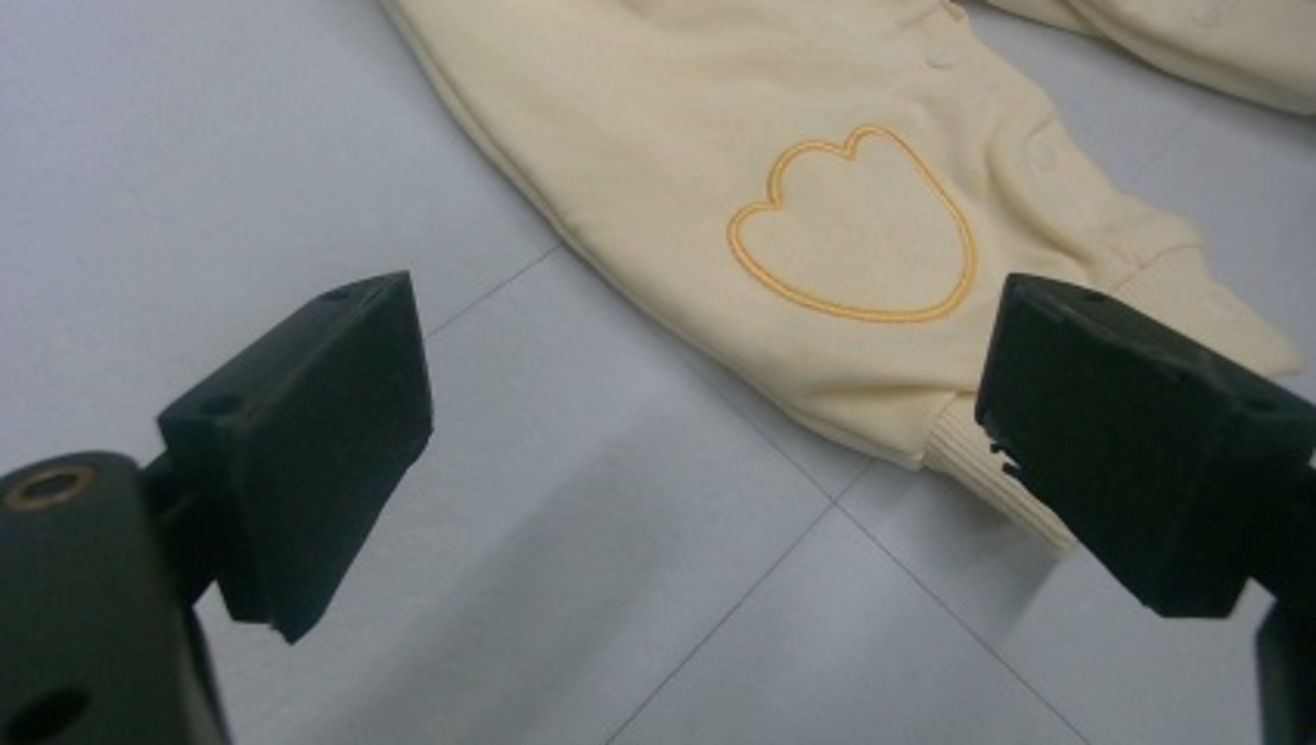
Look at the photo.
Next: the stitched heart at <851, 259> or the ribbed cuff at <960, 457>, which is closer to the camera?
the ribbed cuff

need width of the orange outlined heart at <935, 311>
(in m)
0.059 m

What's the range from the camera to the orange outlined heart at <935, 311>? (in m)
0.155 m

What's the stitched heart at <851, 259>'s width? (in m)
0.057 m

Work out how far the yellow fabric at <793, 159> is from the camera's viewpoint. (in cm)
17.7 cm

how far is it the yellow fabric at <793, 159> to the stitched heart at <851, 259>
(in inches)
1.3 in

